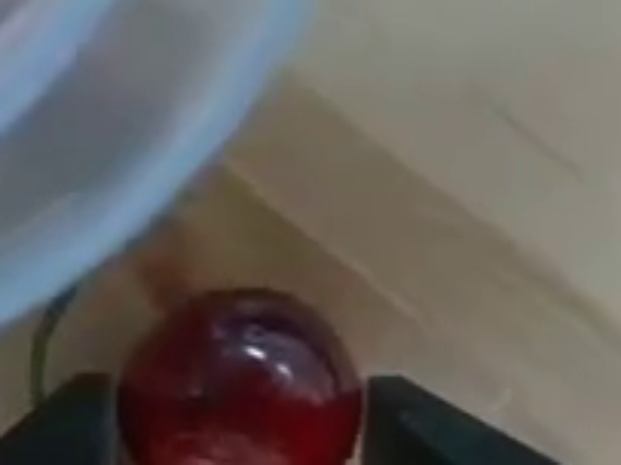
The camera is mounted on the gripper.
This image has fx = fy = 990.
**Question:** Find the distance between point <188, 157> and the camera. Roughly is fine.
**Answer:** approximately 4 inches

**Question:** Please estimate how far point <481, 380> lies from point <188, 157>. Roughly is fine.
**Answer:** approximately 2 inches

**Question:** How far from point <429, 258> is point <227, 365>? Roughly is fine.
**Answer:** approximately 1 inch

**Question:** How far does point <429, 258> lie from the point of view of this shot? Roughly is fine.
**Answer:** approximately 5 inches

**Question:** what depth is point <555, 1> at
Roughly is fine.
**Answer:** approximately 4 inches

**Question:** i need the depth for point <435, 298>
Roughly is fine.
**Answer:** approximately 5 inches

